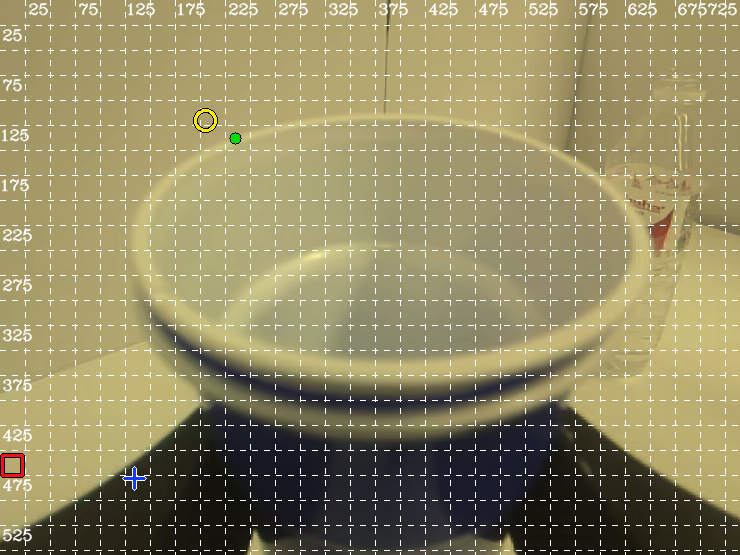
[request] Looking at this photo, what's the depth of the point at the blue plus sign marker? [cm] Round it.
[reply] 8
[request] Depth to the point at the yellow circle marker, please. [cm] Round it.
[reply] 43
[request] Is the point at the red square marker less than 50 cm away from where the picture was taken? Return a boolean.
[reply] True
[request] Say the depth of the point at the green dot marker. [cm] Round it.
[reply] 46
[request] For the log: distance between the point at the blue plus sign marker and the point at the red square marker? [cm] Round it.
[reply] 34
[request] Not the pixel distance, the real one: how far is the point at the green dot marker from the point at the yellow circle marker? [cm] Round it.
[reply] 3
